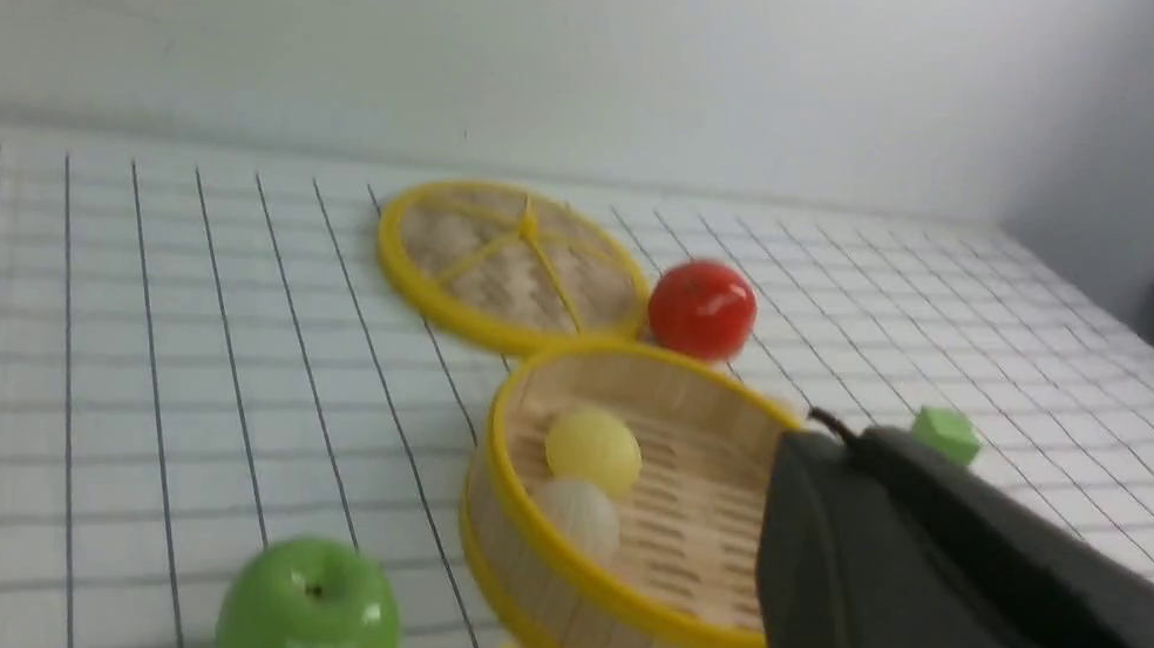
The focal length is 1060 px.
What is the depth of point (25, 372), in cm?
61.5
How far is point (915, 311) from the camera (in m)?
0.99
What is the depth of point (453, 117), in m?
0.95
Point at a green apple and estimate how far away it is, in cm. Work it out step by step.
Location: (307, 604)
Edge pixels: (225, 595), (392, 595)
Size in the image = 392 - 225 = 167 px
True size ≈ 7.2 cm
Distance from the camera = focal length · true size / size in the image = 1060 · 7.2 / 167 = 45.7 cm
